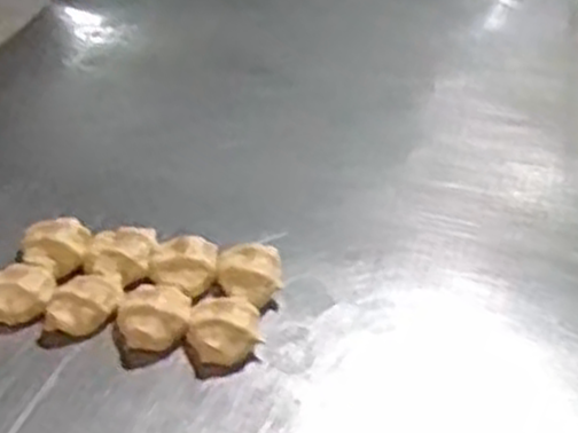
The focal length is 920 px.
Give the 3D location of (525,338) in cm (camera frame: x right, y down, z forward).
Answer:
(20.8, 10.7, 79.7)

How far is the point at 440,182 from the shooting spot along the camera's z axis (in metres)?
0.979

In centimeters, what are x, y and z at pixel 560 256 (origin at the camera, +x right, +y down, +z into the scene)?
(26.6, 3.9, 89.2)

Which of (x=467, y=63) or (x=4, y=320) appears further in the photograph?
(x=467, y=63)

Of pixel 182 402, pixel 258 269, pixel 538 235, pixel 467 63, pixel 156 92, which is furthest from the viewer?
pixel 467 63

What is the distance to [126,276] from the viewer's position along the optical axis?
2.639ft

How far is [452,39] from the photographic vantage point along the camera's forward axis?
1.261 meters

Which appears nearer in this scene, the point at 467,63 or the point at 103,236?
the point at 103,236

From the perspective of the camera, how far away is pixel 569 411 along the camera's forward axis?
2.414 feet

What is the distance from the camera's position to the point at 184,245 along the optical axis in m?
0.818

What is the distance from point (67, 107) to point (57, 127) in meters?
0.048

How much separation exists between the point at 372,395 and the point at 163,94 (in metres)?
0.499

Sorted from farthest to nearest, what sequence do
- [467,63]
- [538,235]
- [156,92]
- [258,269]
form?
[467,63], [156,92], [538,235], [258,269]

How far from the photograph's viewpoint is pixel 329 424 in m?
0.715

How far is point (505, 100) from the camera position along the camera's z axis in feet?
3.675

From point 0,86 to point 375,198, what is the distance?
17.55 inches

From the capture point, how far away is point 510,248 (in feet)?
2.940

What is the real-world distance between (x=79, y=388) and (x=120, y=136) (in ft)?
1.124

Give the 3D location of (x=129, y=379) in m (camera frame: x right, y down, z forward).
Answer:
(-0.129, 0.132, 0.737)

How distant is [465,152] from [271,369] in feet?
1.302

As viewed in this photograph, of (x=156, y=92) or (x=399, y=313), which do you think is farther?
(x=156, y=92)

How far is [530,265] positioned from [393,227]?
0.137 metres

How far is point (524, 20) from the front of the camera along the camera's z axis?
1309mm
